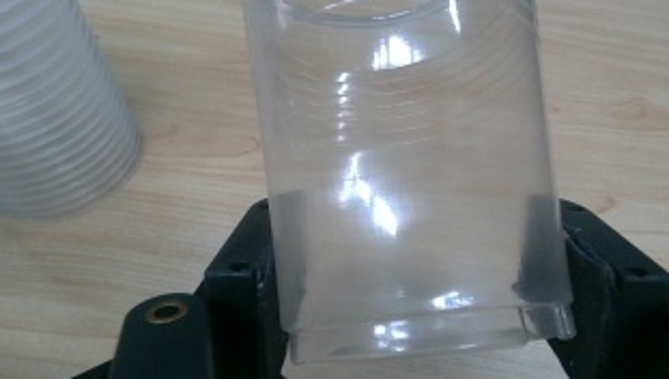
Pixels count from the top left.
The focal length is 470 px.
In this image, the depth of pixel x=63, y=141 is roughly 18.1 cm.
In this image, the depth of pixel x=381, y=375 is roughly 16.0 cm.
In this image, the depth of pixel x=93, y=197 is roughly 20.3 cm.
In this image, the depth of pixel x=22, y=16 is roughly 14.9 cm.
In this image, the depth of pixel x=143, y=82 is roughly 25.6 cm.
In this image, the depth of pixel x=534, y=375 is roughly 15.9 cm.
